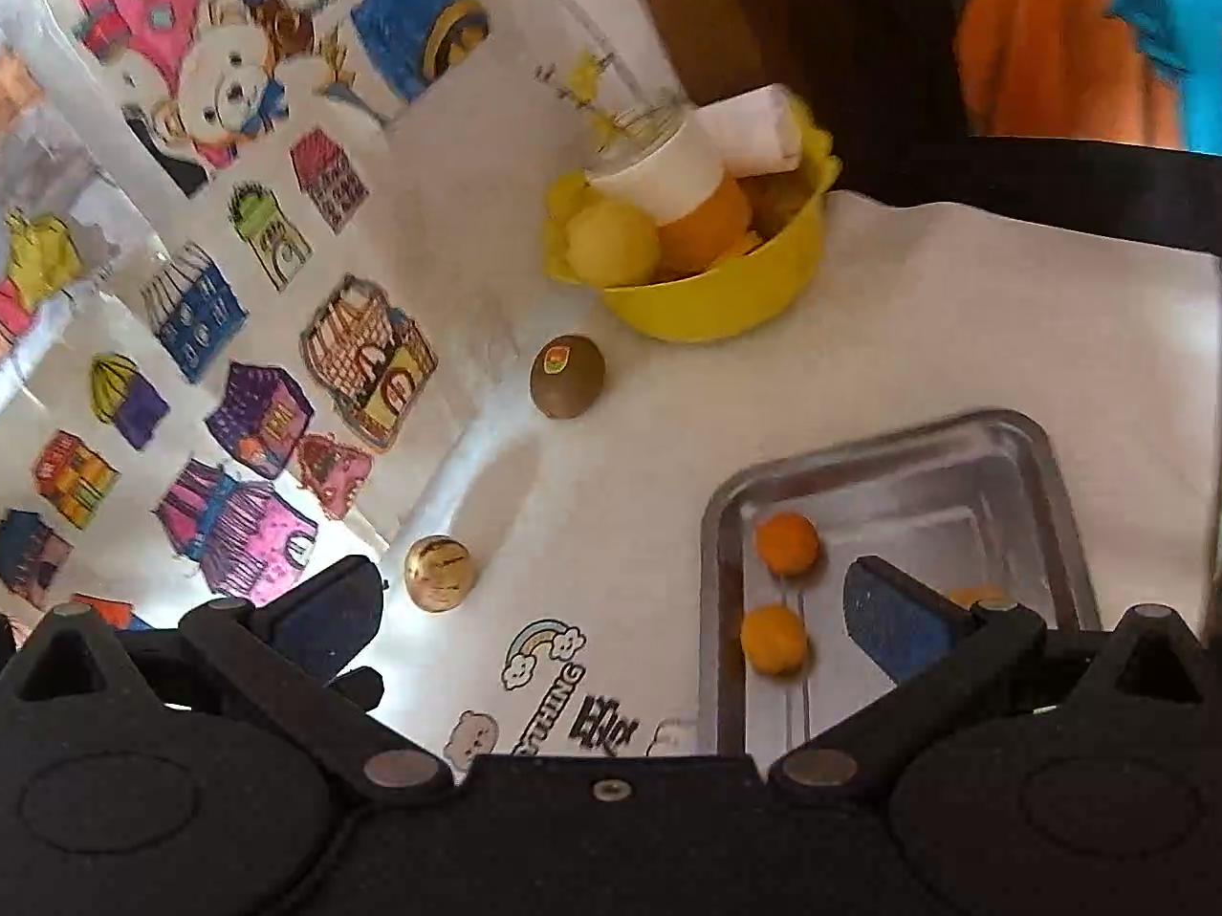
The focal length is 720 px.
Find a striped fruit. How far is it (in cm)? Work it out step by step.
Pixel: (440, 573)
Opposite edges: (408, 553), (467, 595)
Size in pixels = √((467 − 408)² + (595 − 553)²) = 72 px
Physical size ≈ 4.7 cm
Distance from the camera = focal length × physical size / size in pixels = 720 × 4.7 / 72 = 47.0 cm
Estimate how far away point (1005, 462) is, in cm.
35.3
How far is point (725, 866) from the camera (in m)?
0.044
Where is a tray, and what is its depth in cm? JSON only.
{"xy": [938, 468], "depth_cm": 37.2}
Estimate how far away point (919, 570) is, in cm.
34.5
